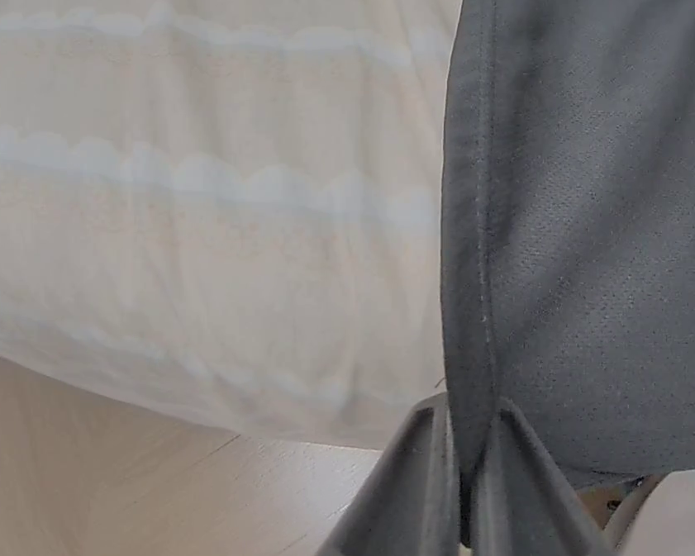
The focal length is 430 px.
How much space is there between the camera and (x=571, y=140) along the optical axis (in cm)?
13.1

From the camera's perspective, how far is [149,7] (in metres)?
0.19

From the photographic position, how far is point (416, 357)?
0.15 meters

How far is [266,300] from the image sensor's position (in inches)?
5.96

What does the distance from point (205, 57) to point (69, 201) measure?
0.08 m

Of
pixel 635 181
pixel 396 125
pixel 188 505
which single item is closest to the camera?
pixel 635 181

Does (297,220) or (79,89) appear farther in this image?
(79,89)

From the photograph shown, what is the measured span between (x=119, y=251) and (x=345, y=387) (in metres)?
0.10

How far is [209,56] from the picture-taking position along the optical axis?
0.18 m

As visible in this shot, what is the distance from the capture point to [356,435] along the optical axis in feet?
0.62

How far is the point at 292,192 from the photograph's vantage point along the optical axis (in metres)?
0.15

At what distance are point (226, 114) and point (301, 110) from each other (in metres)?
0.03

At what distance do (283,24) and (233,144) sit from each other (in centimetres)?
7.0

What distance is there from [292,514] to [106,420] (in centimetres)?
25.9

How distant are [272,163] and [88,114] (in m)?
0.09

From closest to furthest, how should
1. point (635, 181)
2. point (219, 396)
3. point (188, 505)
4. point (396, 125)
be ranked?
point (635, 181) → point (396, 125) → point (219, 396) → point (188, 505)

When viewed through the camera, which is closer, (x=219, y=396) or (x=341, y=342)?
(x=341, y=342)

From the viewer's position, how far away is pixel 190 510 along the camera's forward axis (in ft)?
1.66

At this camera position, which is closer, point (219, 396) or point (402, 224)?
point (402, 224)

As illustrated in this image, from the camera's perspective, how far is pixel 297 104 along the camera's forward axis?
0.542ft

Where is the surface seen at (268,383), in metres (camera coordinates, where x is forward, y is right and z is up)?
(0.168, -0.030, -0.040)

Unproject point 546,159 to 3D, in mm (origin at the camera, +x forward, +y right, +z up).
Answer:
(132, 67, 39)

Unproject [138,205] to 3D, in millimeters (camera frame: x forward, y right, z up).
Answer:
(159, -79, 24)
